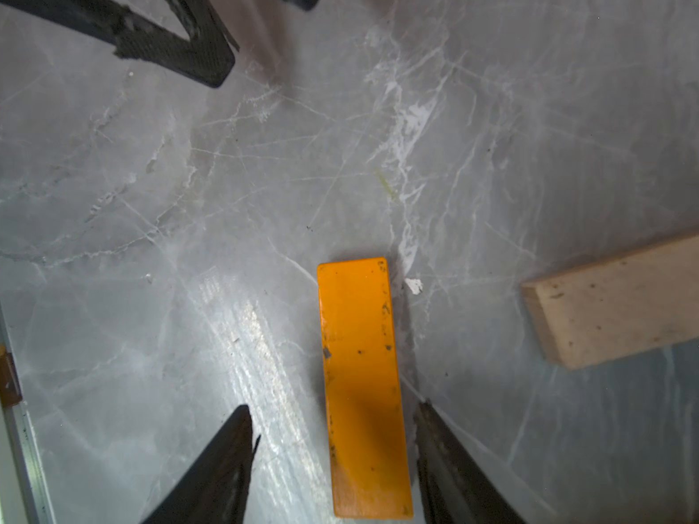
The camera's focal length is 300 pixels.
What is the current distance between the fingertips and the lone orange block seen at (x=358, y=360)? 0.9 in
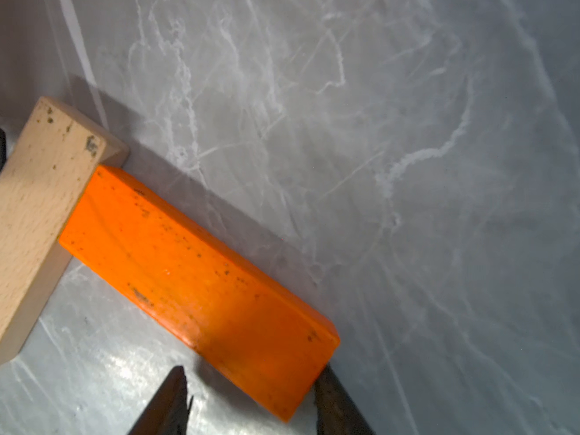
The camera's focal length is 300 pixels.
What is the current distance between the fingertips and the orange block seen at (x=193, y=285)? 1.4 in
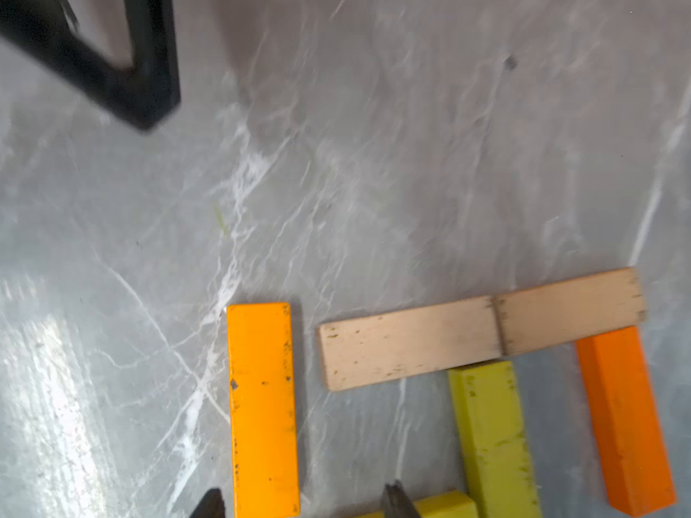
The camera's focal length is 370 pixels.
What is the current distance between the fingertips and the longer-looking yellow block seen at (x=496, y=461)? 5.0 in
